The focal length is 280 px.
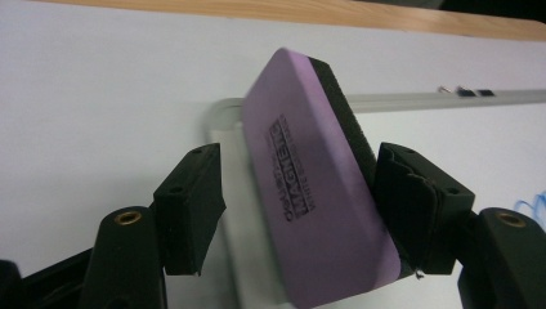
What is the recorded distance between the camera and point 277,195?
11.8 centimetres

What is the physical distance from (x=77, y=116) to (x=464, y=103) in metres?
0.288

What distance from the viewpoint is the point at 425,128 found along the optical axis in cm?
20.9

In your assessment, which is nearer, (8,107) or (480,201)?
(8,107)

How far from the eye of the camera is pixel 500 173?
0.661ft

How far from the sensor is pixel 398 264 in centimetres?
7.7

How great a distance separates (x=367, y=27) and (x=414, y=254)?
0.306 meters

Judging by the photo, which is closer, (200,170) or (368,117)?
(200,170)

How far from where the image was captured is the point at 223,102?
17.5 cm

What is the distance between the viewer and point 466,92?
247mm

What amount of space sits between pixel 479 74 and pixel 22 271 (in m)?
0.390

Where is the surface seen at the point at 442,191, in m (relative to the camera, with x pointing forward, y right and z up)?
(0.068, 0.041, -0.009)

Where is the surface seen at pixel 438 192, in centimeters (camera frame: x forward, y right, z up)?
(6.9, 4.1, -0.9)

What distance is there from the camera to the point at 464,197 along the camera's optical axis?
0.067m

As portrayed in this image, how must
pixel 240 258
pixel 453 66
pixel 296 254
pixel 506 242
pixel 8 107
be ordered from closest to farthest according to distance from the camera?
pixel 506 242, pixel 296 254, pixel 240 258, pixel 8 107, pixel 453 66

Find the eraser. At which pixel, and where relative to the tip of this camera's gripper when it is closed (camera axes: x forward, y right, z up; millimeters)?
[309,187], offset (-15, 3, -4)

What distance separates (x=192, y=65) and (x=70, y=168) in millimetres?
106

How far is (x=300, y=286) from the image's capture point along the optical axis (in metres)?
0.100
